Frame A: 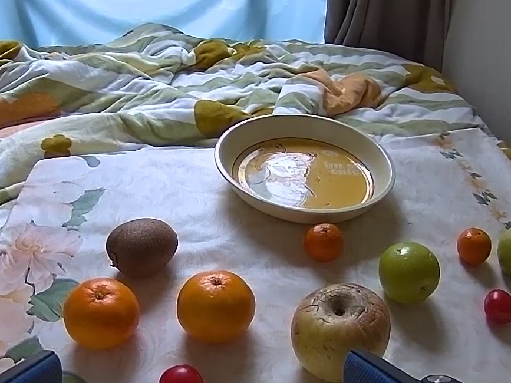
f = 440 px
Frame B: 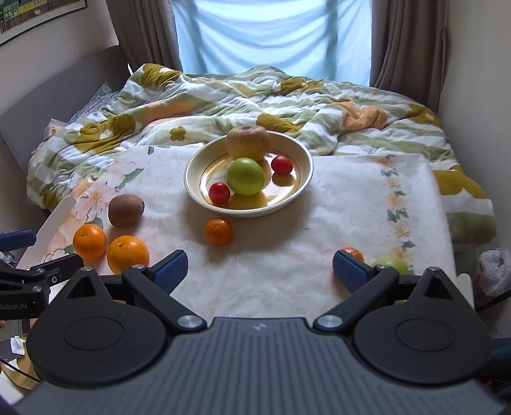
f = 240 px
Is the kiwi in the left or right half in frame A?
left

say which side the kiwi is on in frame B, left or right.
left

